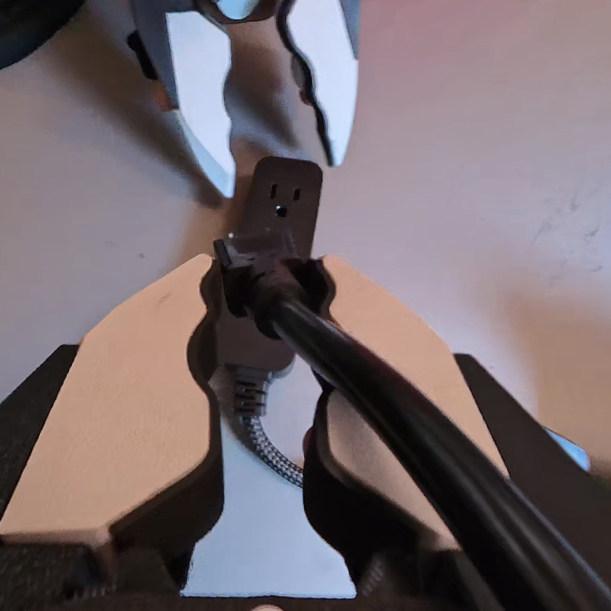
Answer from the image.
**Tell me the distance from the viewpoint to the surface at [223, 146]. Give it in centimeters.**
~24.5cm

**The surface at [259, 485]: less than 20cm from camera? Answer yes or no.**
no

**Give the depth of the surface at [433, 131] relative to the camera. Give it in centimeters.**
~32.0cm

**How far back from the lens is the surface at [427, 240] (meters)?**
~0.296m

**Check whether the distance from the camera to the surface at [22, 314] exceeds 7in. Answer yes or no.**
yes

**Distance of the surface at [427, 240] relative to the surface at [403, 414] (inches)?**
~9.4in

